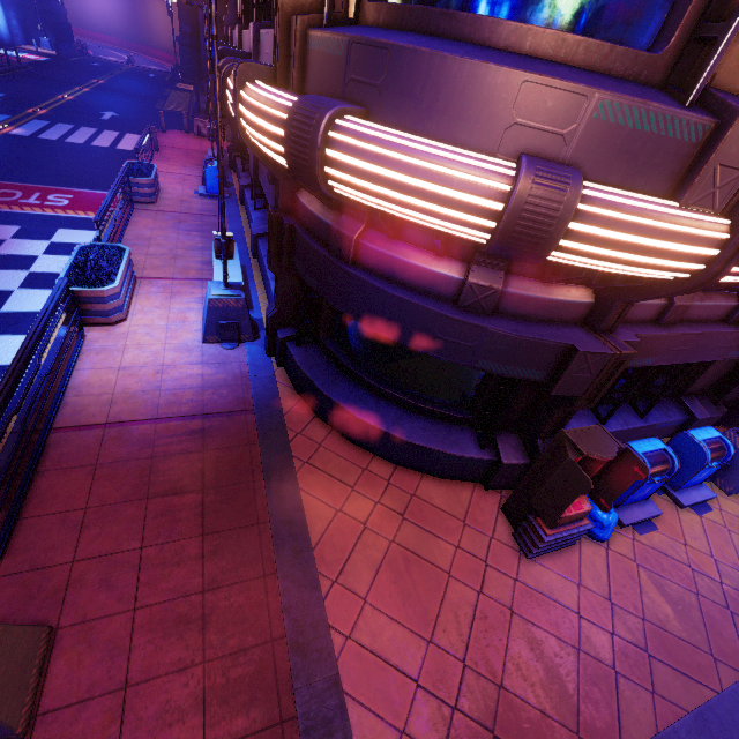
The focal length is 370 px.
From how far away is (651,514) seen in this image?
21.3 ft

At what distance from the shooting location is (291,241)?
612 cm

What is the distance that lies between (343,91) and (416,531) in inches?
227

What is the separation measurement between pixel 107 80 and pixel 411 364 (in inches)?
1850

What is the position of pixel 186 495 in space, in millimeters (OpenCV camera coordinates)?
(-2595, 1792, 5238)

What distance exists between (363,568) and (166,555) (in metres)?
2.48

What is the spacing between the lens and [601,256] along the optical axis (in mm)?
3551

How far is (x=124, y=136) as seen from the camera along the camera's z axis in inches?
798

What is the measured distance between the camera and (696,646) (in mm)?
5016

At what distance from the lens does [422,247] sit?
15.6 feet

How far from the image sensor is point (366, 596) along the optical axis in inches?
185

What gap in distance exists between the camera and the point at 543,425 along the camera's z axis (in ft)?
18.9

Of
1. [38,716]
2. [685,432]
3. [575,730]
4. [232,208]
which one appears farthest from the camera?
[232,208]

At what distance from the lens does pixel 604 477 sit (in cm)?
530

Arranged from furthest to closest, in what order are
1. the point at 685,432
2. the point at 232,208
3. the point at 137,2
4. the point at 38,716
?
the point at 137,2 → the point at 232,208 → the point at 685,432 → the point at 38,716

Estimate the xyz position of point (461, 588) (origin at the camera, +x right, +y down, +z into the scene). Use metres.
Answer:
(1.24, 2.96, 4.99)

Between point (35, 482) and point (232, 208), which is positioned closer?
point (35, 482)

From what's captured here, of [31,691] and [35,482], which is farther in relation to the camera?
[35,482]

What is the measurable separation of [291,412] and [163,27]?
8299 cm

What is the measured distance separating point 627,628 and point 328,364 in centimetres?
590

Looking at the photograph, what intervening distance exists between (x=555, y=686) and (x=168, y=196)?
17262 millimetres

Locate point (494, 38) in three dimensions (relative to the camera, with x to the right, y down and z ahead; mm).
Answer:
(1189, -3139, 3506)
